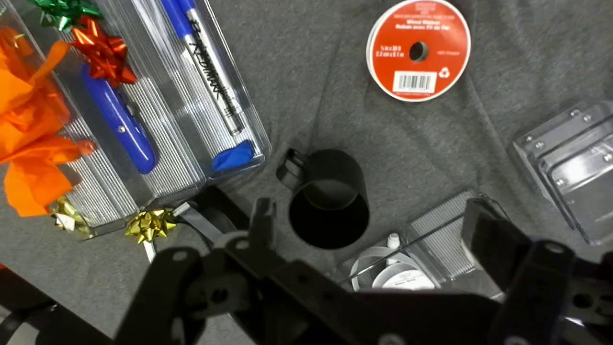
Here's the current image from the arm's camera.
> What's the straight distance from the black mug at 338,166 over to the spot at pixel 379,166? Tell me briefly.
roughly 74 mm
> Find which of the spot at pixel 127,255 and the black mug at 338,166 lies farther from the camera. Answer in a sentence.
The spot at pixel 127,255 is further.
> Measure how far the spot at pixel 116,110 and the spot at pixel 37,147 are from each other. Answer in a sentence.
I'd say 81 mm.
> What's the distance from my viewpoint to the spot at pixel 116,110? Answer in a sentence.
It's 384 mm away.
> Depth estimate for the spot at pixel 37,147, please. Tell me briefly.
Roughly 349 mm.
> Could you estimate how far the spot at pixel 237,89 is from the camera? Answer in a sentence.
I'd estimate 399 mm.
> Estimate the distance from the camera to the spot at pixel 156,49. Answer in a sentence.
That's 393 mm.
